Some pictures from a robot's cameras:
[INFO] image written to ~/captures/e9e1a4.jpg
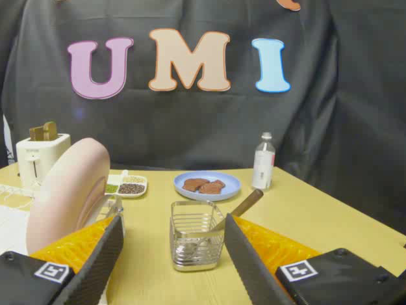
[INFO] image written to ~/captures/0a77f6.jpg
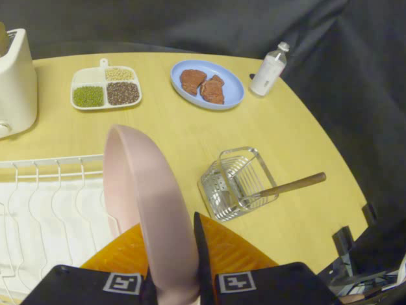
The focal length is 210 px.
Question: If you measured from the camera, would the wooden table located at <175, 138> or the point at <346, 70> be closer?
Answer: The wooden table located at <175, 138>.

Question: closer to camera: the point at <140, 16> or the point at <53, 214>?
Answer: The point at <53, 214>.

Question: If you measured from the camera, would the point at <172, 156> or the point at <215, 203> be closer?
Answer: The point at <215, 203>.

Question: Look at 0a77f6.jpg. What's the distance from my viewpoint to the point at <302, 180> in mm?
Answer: About 242 mm.

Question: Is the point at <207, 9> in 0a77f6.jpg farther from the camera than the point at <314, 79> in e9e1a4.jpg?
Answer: No.

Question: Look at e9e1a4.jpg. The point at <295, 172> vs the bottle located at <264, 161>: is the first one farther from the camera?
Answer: Yes.

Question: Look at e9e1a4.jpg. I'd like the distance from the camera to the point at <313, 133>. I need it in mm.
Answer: About 983 mm.

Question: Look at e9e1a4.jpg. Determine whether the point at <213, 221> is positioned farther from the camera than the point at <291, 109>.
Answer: No.

